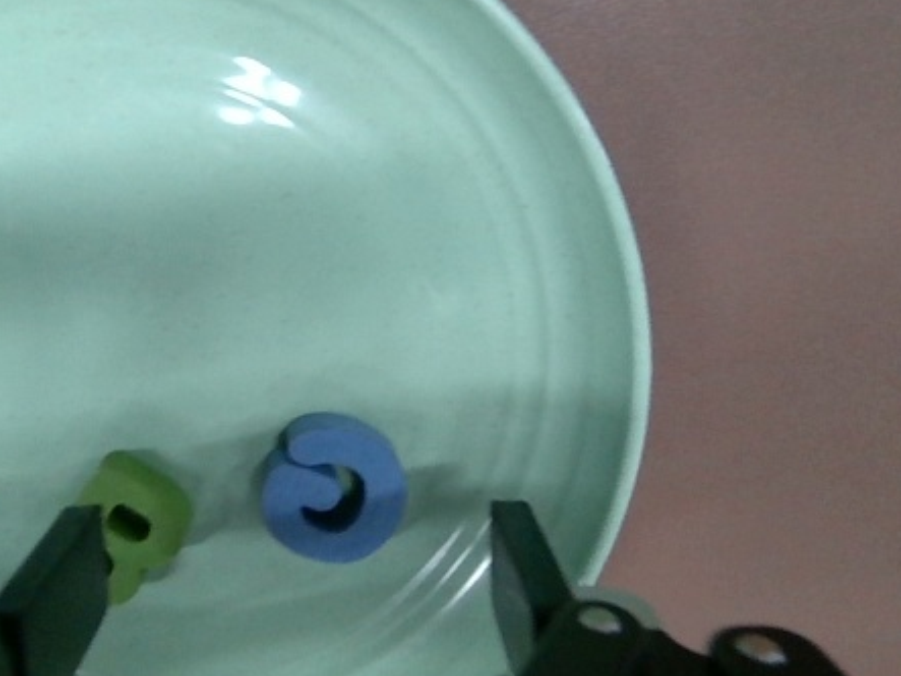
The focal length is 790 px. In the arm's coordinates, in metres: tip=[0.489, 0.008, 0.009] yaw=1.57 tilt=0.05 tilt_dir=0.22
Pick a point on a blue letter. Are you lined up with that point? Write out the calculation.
Blue letter: pixel (334, 491)
Spot straight below the gripper: (297, 517)
Gap right in the image ≈ 0.008 m
Gap up in the image ≈ 0.005 m
Image right, in the arm's axes = (cos(yaw), sin(yaw)) = (cos(1.57), sin(1.57)) = (0.001, 1.000)
Image up, in the arm's axes = (-sin(yaw), cos(yaw)) = (-1.000, 0.001)
Move = gap right × image right + gap up × image up = 0.008 × (0.001, 1.000) + 0.005 × (-1.000, 0.001) = (-0.005, 0.008) m
Goal = tip + move = (0.489, 0.008) + (-0.005, 0.008) = (0.484, 0.016) m
Distance to move = √((-0.005)² + 0.008²) = 0.009 m
Lined up (within 0.02 m)? 0.009 < 0.02, so yes
